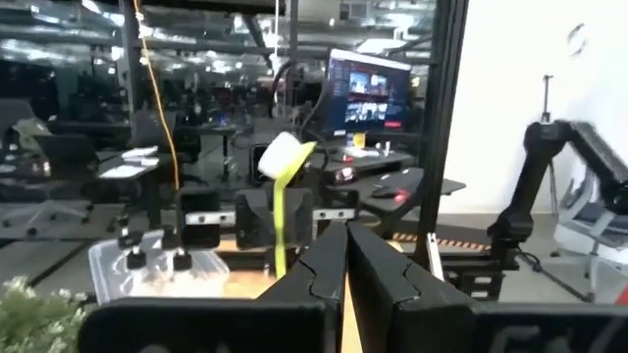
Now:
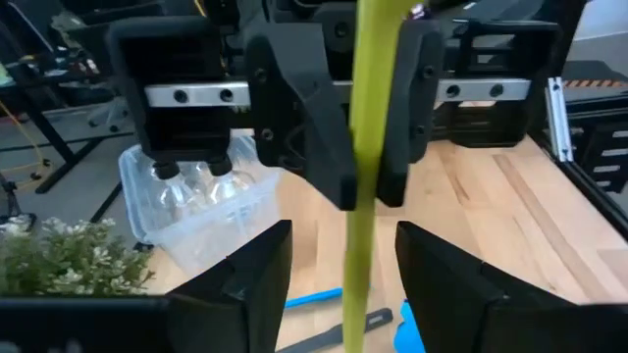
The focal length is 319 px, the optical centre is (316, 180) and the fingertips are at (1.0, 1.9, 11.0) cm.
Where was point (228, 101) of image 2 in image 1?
[222, 221]
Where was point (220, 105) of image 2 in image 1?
[218, 223]
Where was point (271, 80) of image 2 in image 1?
[246, 210]
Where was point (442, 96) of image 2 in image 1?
[317, 216]
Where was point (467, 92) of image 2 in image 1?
[329, 215]
